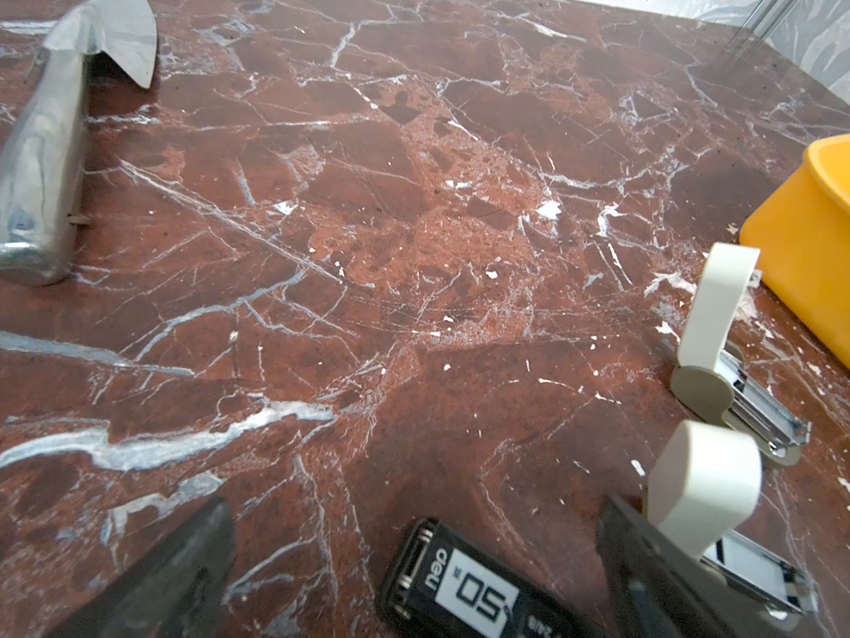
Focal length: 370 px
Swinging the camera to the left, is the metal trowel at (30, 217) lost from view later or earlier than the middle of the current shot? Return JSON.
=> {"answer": "later"}
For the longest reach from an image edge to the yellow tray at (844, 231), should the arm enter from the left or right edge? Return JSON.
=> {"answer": "left"}
